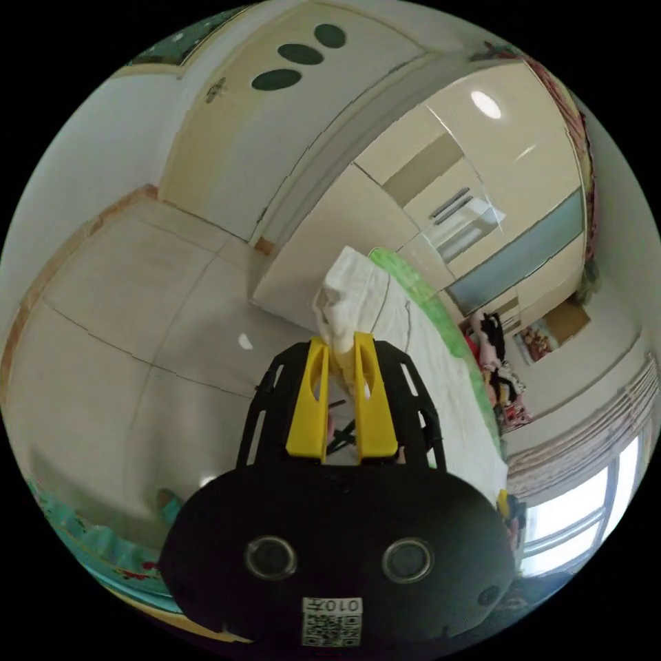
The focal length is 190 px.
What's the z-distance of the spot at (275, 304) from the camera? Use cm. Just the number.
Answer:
122.9
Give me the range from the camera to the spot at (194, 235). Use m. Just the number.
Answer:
1.082
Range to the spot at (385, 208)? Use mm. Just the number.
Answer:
779
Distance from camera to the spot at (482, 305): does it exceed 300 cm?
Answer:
no
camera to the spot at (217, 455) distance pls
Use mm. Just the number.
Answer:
710
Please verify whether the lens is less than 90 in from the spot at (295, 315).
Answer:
yes
